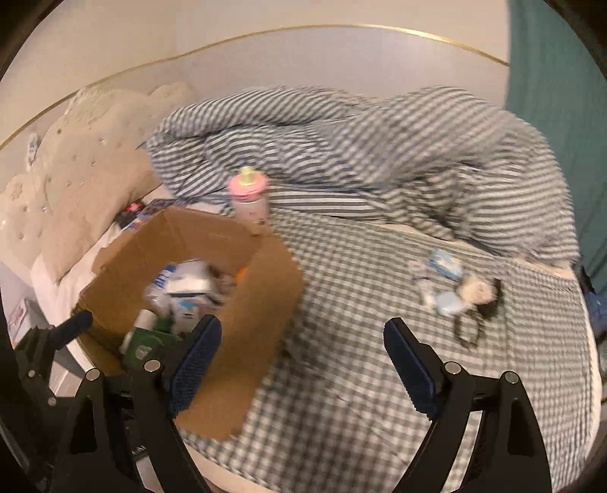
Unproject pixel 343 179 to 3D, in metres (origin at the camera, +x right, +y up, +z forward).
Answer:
(0.085, 0.160, 0.478)

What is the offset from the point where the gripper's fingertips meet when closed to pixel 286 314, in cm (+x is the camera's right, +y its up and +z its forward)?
(-2.4, -4.7, 18.3)

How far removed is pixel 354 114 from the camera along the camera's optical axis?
408 mm

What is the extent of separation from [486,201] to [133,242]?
0.671 meters

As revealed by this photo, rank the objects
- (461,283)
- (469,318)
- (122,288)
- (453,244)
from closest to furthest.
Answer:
1. (122,288)
2. (469,318)
3. (461,283)
4. (453,244)

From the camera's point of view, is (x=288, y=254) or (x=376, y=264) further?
(x=376, y=264)

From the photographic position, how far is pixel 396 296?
1.271 ft

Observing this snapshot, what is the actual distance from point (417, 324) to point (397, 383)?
109 millimetres

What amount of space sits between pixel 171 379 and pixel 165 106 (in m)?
1.615

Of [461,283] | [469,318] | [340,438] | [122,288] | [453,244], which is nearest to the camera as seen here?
[340,438]

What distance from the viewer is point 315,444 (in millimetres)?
228

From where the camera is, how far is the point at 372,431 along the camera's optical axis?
0.231 meters

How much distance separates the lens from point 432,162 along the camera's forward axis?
1.273 feet

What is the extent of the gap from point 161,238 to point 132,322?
164 millimetres

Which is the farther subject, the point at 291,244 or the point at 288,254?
the point at 291,244

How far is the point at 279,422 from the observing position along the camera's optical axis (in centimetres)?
25.1

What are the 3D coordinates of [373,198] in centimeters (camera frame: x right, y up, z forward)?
(15.6, 12.5, 50.1)

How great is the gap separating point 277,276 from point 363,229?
279 mm

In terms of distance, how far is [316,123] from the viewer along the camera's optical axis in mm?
507

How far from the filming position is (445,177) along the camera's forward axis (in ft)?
1.330

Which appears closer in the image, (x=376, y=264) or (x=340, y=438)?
(x=340, y=438)

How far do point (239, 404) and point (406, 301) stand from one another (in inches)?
12.31

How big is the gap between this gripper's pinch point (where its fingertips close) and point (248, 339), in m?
0.146

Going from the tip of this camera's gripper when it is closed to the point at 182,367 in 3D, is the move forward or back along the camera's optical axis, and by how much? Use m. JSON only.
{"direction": "back", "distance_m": 0.061}

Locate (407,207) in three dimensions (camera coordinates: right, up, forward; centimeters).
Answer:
(23.9, 10.8, 49.4)

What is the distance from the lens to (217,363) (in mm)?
204

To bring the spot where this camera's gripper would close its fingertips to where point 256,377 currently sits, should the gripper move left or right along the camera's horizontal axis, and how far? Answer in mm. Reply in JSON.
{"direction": "left", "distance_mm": 58}
